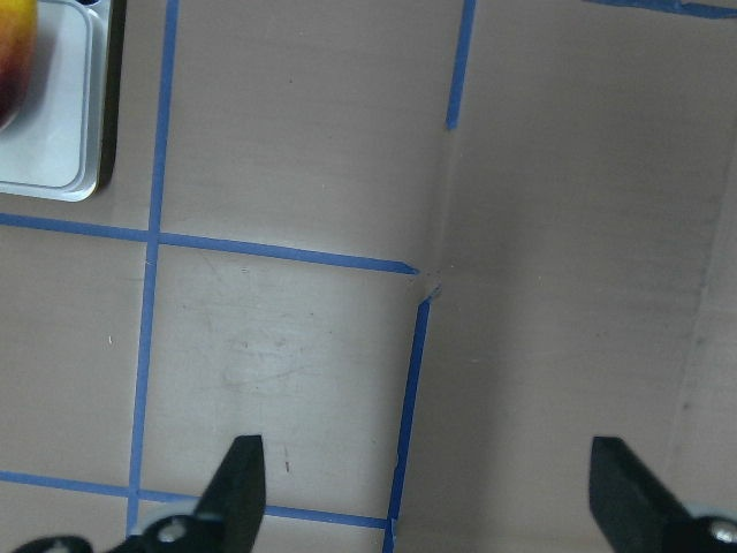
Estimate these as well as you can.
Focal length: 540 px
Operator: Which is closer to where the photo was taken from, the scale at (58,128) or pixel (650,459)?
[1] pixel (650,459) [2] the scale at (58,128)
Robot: 2
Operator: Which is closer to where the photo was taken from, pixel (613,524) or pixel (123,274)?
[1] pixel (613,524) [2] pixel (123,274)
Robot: 1
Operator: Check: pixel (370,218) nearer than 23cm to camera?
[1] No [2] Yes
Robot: 1
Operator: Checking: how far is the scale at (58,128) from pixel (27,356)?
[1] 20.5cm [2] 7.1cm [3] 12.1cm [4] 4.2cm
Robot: 1
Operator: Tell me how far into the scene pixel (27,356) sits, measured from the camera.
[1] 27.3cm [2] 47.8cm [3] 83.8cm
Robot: 2
